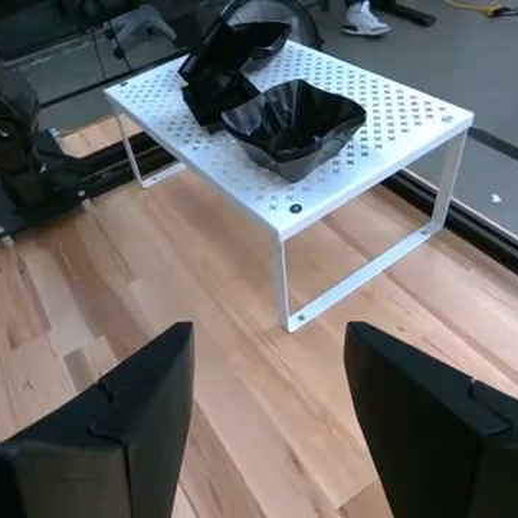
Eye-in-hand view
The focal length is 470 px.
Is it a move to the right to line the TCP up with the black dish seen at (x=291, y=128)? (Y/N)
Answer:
Y
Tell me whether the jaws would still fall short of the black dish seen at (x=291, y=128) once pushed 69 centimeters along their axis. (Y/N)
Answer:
N
